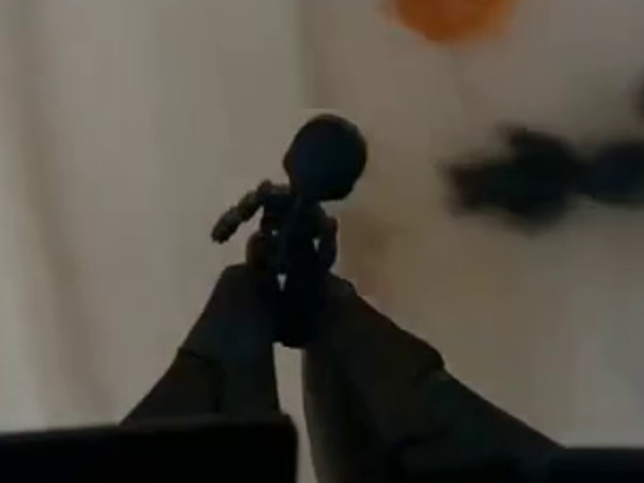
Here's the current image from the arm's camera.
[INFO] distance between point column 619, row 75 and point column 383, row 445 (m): 0.088
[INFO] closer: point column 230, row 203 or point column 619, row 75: point column 619, row 75
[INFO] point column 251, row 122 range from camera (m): 0.150
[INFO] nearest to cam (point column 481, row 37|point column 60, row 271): point column 481, row 37
